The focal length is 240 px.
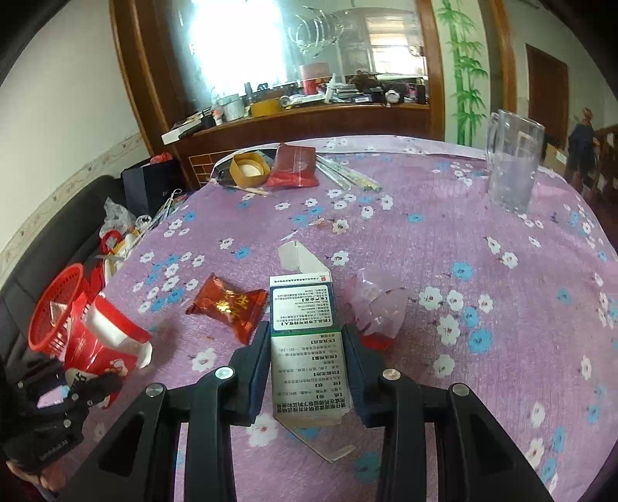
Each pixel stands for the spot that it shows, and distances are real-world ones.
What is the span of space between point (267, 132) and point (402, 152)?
0.50 meters

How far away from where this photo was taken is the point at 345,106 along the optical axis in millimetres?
581

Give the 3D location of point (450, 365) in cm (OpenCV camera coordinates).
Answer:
(11.0, 7.4, 14.4)

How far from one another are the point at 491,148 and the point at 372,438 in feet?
1.47

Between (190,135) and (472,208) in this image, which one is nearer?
(472,208)

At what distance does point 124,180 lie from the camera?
2.912 ft

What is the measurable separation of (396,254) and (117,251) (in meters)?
1.09

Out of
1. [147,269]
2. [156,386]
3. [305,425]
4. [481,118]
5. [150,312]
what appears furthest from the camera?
[481,118]

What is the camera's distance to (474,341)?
15.1 cm

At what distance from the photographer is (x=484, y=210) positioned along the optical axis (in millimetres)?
261

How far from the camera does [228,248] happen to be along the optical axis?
11.61 inches

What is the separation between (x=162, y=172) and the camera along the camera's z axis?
3.226 ft

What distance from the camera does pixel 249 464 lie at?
117 mm

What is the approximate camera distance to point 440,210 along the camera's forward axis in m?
0.28

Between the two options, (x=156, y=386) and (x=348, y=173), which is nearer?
(x=156, y=386)

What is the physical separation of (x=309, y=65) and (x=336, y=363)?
96.2cm

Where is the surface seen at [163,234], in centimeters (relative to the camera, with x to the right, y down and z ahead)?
(-24.7, -5.7, 35.7)
